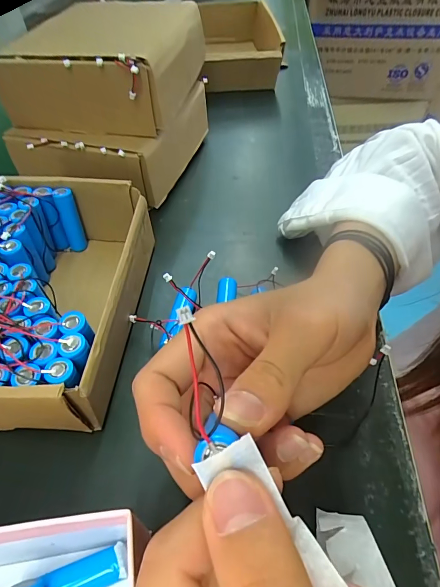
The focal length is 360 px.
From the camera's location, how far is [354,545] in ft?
0.431

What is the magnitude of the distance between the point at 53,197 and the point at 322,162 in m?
0.280

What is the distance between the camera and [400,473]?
0.189 meters

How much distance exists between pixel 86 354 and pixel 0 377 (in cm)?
3.9

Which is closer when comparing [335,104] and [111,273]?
[111,273]

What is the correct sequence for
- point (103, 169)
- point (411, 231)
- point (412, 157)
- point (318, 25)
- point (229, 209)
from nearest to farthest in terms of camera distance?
point (411, 231)
point (412, 157)
point (103, 169)
point (229, 209)
point (318, 25)

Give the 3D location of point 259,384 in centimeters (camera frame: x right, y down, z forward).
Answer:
(1.3, 3.1, 12.0)

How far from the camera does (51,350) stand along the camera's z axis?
172 mm

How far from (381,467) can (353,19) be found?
4.217 ft

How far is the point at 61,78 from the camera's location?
27.1 cm

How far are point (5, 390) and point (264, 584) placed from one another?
0.442 ft

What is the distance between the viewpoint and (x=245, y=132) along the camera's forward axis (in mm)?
450

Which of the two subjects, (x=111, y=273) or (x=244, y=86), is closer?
(x=111, y=273)

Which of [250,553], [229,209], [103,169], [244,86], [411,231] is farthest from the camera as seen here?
[244,86]

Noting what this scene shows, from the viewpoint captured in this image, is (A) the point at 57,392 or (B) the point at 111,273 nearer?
(A) the point at 57,392

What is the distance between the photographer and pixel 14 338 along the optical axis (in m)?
0.174

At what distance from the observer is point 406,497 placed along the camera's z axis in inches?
7.13

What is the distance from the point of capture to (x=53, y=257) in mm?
277

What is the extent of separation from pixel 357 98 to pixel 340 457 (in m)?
1.495

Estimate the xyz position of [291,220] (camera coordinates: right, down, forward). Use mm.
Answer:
(56, -58, 288)

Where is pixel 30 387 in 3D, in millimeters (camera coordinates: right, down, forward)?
(-85, 42, 157)

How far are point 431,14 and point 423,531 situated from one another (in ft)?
5.217

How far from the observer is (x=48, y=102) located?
29.1 cm
